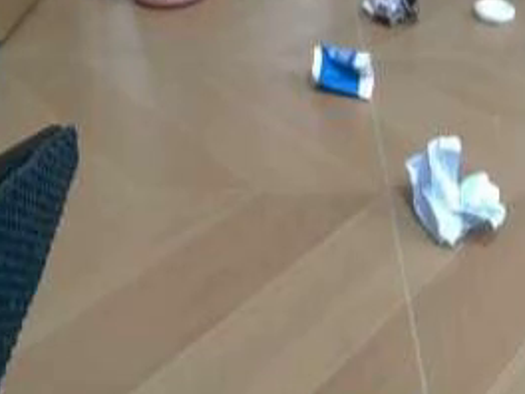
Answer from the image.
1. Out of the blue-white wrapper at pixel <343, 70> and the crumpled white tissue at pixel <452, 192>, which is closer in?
The crumpled white tissue.
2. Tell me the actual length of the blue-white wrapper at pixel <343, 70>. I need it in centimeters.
11.6 centimeters.
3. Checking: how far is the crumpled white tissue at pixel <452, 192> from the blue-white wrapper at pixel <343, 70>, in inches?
14.1 inches.
